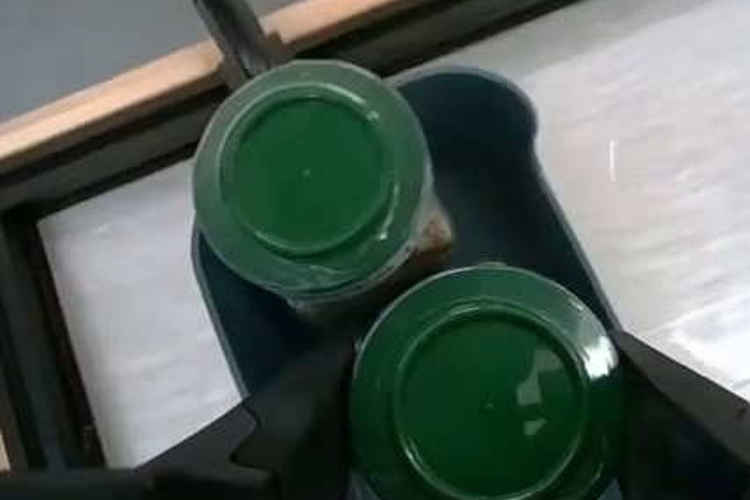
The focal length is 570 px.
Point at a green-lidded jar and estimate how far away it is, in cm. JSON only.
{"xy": [486, 404], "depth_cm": 8.5}
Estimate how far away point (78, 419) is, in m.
0.206
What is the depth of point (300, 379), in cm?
8.4
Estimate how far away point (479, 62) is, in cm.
22.3
